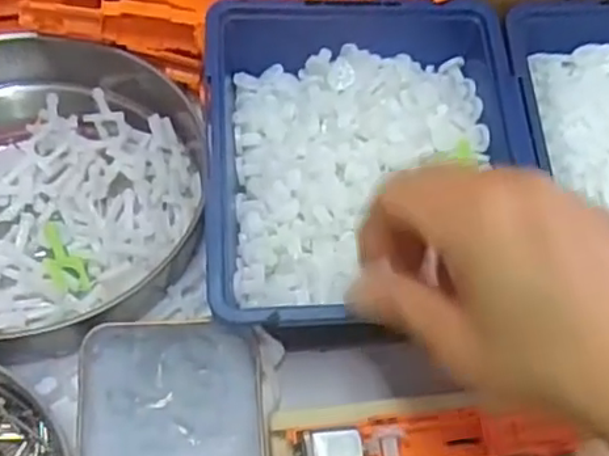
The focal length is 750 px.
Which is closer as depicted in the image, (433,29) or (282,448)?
(282,448)

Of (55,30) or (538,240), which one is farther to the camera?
(55,30)

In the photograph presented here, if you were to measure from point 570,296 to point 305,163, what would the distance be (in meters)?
0.16

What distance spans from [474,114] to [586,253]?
0.524 ft

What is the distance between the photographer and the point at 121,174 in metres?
0.39

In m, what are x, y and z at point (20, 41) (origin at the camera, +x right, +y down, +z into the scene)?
(-0.159, -0.105, 0.421)

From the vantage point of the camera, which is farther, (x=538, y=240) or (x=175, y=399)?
(x=175, y=399)

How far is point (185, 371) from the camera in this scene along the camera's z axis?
335mm

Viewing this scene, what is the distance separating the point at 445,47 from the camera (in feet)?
1.29

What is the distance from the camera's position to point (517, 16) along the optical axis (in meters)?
0.39

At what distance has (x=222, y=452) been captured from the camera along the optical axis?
297mm

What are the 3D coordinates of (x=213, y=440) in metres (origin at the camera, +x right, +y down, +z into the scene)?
(-0.037, 0.086, 0.302)

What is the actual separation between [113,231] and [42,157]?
0.205 feet

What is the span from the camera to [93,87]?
0.44 metres

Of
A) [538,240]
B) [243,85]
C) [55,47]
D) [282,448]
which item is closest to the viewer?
[538,240]

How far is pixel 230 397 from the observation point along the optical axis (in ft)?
1.04

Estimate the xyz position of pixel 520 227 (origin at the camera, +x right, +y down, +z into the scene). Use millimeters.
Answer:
(65, 0, 228)

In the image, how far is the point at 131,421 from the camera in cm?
31.6

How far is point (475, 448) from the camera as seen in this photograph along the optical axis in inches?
12.27

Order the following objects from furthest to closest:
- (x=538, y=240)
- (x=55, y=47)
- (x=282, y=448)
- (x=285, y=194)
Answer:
1. (x=55, y=47)
2. (x=285, y=194)
3. (x=282, y=448)
4. (x=538, y=240)

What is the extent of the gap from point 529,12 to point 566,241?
7.94 inches

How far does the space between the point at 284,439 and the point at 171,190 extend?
14.6 cm
